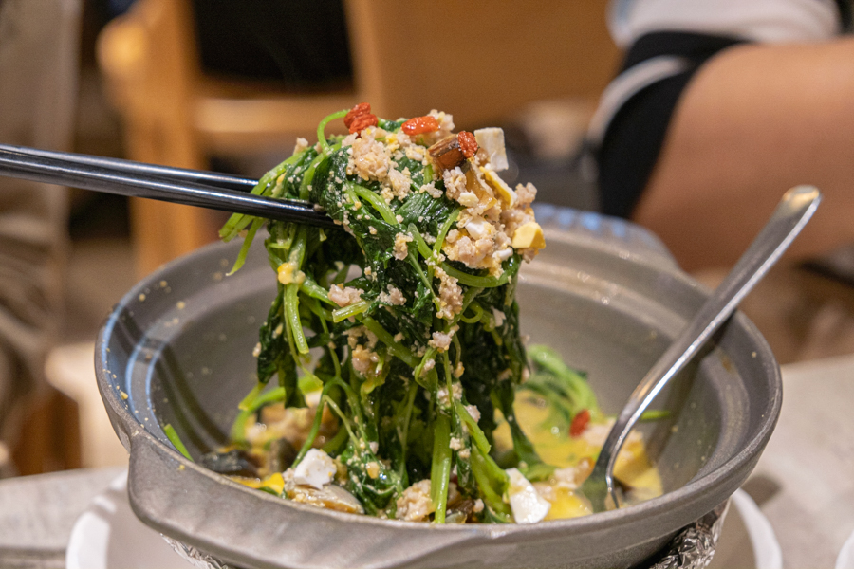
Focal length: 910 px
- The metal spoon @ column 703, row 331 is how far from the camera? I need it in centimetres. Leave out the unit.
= 29.5
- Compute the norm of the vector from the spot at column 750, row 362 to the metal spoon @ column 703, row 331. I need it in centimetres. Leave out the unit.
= 1.8
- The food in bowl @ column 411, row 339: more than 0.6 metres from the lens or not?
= no
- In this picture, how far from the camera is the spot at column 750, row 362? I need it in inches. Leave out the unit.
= 11.2
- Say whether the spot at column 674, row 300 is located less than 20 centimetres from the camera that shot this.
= no
